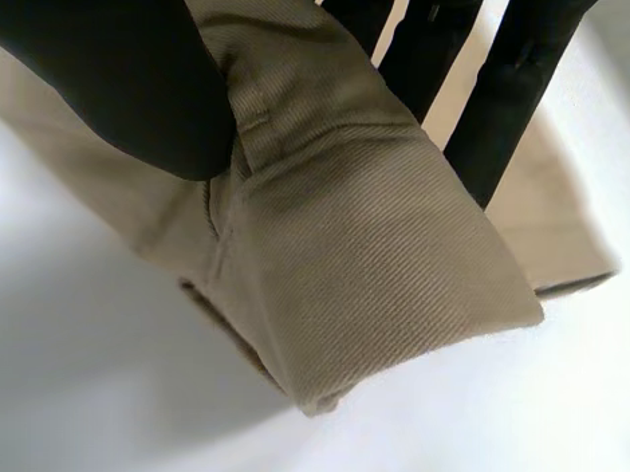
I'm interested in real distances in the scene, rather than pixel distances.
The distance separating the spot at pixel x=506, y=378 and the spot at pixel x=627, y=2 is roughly 53.2 centimeters.
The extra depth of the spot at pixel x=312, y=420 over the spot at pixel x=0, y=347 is 5.5 centimeters.
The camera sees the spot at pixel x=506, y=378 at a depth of 30.5 centimeters.
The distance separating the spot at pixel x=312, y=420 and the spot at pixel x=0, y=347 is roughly 12.3 centimeters.
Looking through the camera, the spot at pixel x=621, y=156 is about 54.2 centimeters away.
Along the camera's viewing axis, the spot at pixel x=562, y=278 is 37.9 centimeters out.
